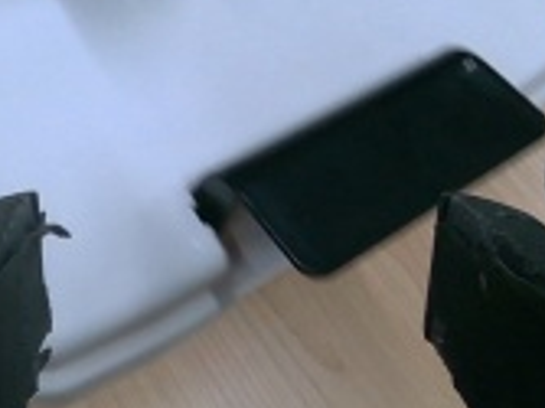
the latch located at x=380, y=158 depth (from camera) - 5.5 inches
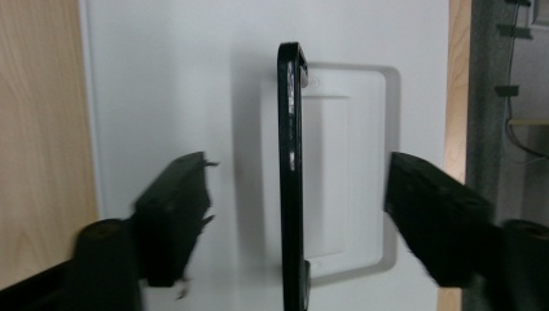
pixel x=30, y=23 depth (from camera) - 8.5 inches
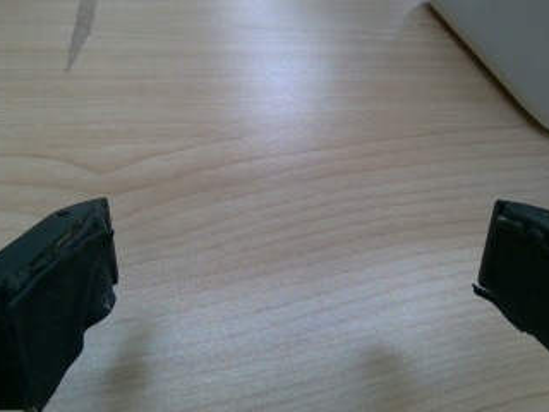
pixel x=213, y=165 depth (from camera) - 5.9 inches
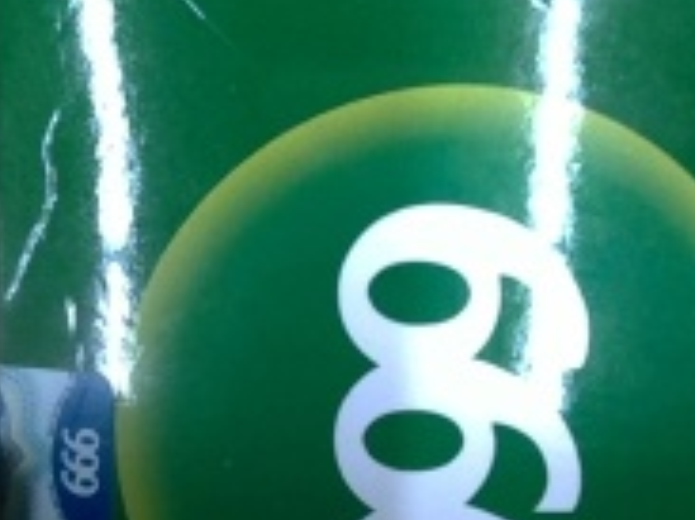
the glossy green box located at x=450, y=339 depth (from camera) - 2.7 inches
